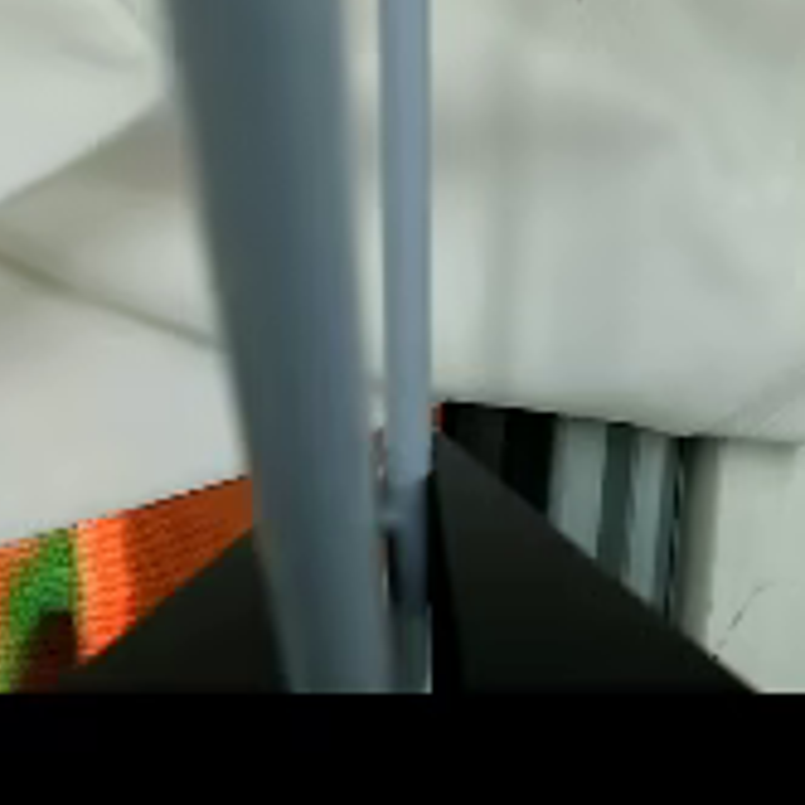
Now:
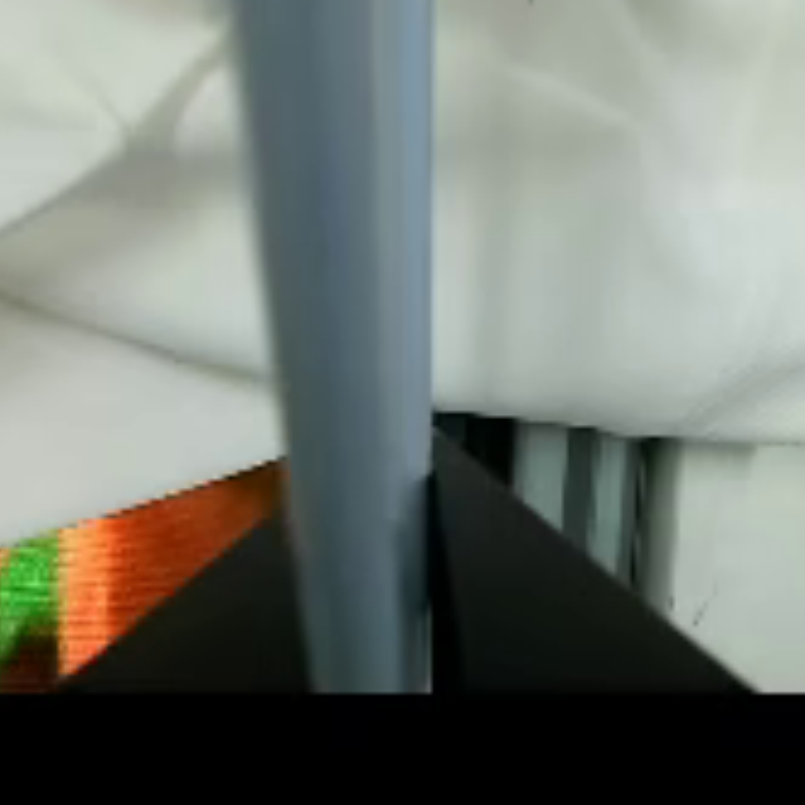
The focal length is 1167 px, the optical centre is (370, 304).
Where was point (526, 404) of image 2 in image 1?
[549, 399]
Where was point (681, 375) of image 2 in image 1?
[718, 374]
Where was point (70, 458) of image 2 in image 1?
[92, 453]
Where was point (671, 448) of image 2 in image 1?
[710, 446]
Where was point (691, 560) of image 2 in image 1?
[727, 560]
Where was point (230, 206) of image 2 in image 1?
hidden
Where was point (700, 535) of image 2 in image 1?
[737, 536]
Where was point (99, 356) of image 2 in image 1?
[121, 351]
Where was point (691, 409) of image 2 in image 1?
[728, 409]
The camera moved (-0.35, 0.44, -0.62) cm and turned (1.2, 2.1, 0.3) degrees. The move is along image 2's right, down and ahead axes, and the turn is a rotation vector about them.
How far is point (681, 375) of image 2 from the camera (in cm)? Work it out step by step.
Same point in image 1: (718, 374)
Lens distortion: small
With the camera's turn undone = (718, 374) rotated by (-1.2, -2.1, -0.3) degrees = (673, 396)
Disparity in y = 396 - 375 = 21 px
Pixels from centre = 396 - 304 = 92 px
Depth = (focal length * move down - pixels from centre * move ahead) / disparity = (1167 * 0.44 - 92 * (-0.62)) / 21 = (513.48 - (-57.04)) / 21 = 570.52 / 21 = 27.2 cm
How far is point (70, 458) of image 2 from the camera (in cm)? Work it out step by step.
Same point in image 1: (92, 453)
Lens distortion: small
With the camera's turn undone = (92, 453) rotated by (-1.2, -2.1, -0.3) degrees = (46, 481)
Disparity in x = 46 - 70 = -24 px
Pixels from centre = 46 - 370 = -324 px
Depth = (focal length * move right - pixels from centre * move ahead) / disparity = (1167 * (-0.35) - (-324) * (-0.62)) / (-24) = (-408.45 - 200.88) / (-24) = -609.33 / (-24) = 25.4 cm
